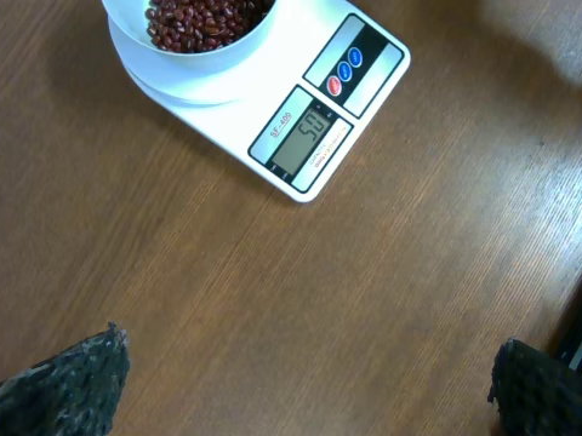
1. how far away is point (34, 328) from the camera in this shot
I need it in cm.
Depth: 32.1 cm.
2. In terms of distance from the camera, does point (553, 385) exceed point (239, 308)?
No
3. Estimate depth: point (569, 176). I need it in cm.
Estimated at 30.8 cm.
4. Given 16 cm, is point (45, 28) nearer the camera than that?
No
